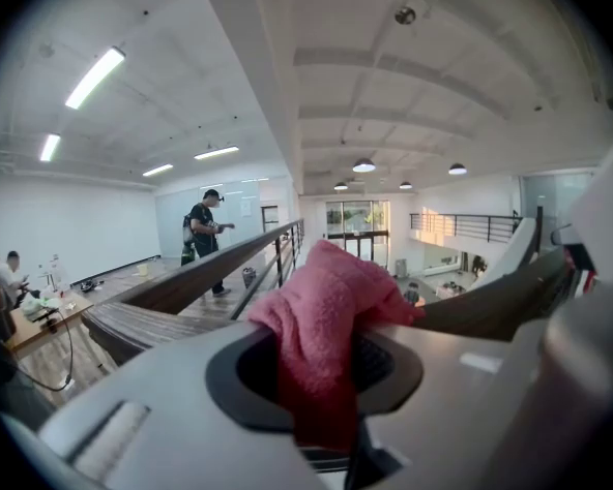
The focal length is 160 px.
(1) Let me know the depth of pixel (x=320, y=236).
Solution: I'd say 764.2 centimeters.
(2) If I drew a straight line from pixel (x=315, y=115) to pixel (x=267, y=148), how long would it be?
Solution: roughly 180.3 centimeters
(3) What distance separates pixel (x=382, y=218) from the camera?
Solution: I'd say 774.3 centimeters.
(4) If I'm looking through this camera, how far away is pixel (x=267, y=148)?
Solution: 409.1 centimeters.
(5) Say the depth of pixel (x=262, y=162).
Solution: 421.5 centimeters.
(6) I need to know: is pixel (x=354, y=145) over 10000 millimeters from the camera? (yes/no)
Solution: no
